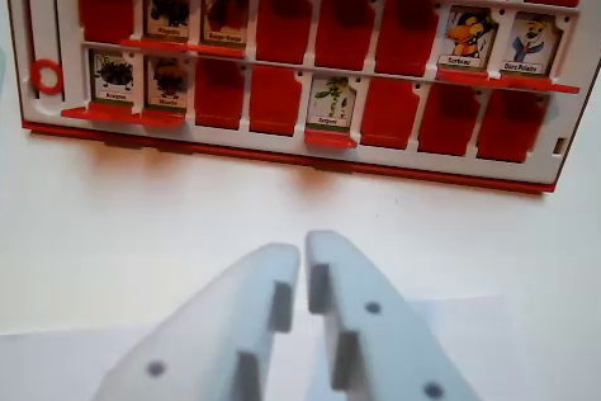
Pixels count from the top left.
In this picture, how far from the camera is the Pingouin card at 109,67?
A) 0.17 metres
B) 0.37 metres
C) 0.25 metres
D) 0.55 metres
C) 0.25 metres
